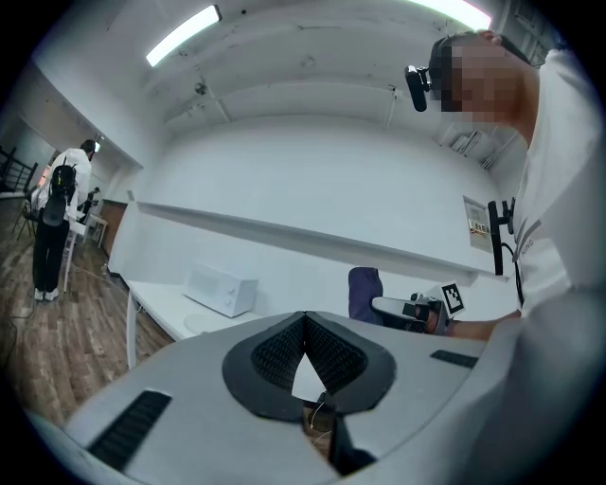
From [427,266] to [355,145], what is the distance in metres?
1.380

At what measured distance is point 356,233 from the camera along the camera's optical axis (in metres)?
1.041

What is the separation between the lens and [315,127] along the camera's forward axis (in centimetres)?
144.5

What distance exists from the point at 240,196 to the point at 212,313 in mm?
1023

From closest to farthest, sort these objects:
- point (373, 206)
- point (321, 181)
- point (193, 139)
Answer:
point (373, 206) → point (321, 181) → point (193, 139)

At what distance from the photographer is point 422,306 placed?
0.186 m

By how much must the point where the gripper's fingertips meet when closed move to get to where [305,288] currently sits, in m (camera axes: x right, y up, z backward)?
(0.005, -0.327, -1.015)

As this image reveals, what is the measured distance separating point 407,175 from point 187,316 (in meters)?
1.991

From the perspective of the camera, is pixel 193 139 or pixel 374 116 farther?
pixel 193 139

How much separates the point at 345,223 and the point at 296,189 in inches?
20.05

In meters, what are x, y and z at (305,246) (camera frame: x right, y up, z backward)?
(0.014, -0.044, -1.223)

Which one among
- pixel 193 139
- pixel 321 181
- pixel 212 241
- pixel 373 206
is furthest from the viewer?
pixel 193 139

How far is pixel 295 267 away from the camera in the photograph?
1.183m

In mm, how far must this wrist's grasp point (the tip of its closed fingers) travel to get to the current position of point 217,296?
924

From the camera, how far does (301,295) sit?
1.113 metres

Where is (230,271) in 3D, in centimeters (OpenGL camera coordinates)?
(-68.7, -28.1, -124.4)

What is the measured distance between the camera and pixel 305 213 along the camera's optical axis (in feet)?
3.724

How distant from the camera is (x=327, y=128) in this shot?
141.8cm

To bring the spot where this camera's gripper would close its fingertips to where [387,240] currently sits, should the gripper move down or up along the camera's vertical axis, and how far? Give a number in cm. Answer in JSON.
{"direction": "up", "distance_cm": 6.5}

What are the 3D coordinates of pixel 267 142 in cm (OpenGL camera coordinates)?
(-42.5, 116.5, -145.7)

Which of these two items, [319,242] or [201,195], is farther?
[201,195]

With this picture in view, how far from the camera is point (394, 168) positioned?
1169mm

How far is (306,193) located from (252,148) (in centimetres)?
97.7

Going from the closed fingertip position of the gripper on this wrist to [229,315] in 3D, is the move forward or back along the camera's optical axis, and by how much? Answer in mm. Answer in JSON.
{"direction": "forward", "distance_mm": 643}

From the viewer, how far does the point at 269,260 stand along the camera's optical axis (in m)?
1.226

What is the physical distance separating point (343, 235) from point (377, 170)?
0.757m

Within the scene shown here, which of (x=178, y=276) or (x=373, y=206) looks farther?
(x=178, y=276)
